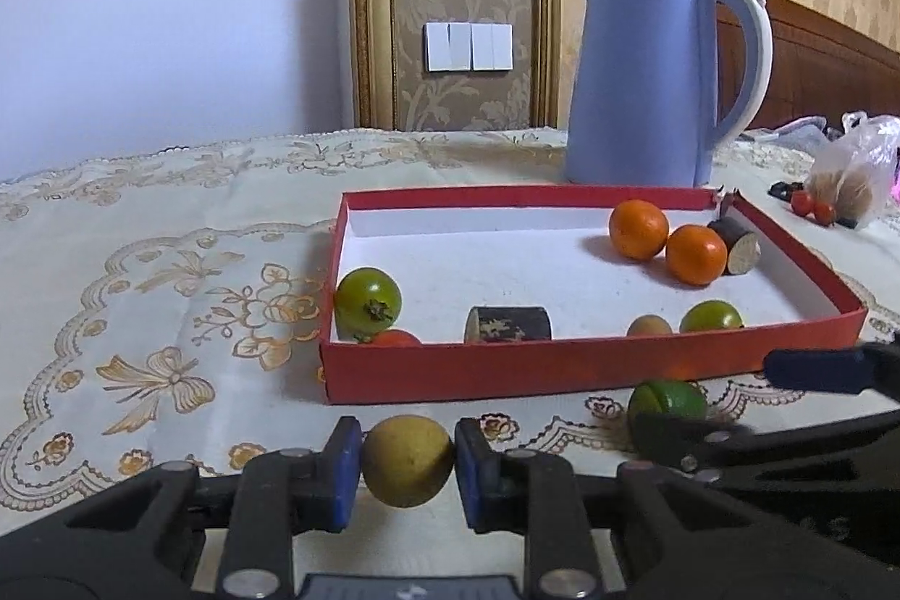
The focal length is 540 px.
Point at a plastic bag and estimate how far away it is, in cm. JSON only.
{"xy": [861, 173], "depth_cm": 39.3}
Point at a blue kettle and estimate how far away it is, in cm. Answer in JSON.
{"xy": [651, 71], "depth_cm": 41.0}
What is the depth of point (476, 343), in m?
0.223
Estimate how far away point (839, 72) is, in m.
1.203
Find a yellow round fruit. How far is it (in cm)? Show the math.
Location: (408, 460)
Endpoints: (408, 414), (408, 508)
Size in pixels = 508 - 414 = 94 px
Real size ≈ 2.5 cm
Distance = focal length × real size / size in pixels = 540 × 2.5 / 94 = 14.4 cm
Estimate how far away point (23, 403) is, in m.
0.230
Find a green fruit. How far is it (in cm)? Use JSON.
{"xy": [666, 401], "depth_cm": 19.6}
